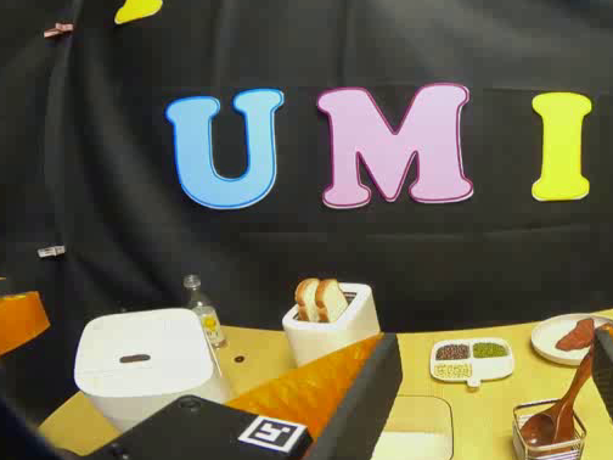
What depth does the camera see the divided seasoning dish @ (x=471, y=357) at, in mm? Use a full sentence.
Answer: The z-distance from the camera to the divided seasoning dish @ (x=471, y=357) is 668 mm.
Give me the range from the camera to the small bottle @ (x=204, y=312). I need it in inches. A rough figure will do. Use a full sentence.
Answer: Seen from the camera, the small bottle @ (x=204, y=312) lies at a depth of 33 in.
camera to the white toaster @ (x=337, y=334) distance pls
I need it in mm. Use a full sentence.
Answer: From where the picture was taken, the white toaster @ (x=337, y=334) is about 632 mm away.
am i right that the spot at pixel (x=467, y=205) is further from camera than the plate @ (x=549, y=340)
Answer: yes
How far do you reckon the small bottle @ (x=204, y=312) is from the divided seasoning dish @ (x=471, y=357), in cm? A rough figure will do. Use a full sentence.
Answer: The Euclidean distance from the small bottle @ (x=204, y=312) to the divided seasoning dish @ (x=471, y=357) measures 57 cm.
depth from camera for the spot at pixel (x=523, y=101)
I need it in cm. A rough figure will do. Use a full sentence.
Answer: The range from the camera to the spot at pixel (x=523, y=101) is 77 cm.
